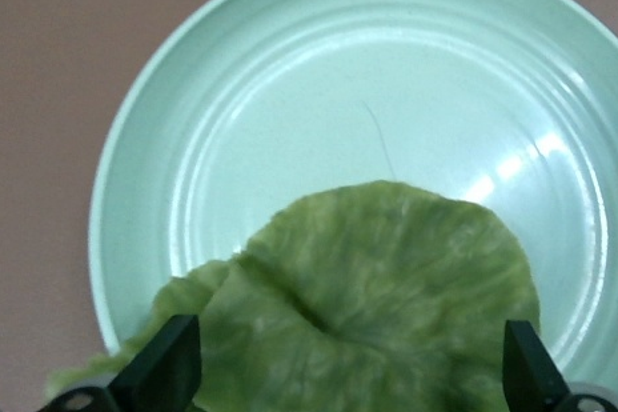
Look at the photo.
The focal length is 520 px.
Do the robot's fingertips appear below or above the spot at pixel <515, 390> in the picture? above
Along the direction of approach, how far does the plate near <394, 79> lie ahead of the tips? about 46 millimeters
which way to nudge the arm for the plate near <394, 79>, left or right right
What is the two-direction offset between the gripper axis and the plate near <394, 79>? 14 millimeters to the right, 86 millimeters up
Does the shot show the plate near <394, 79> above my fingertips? yes
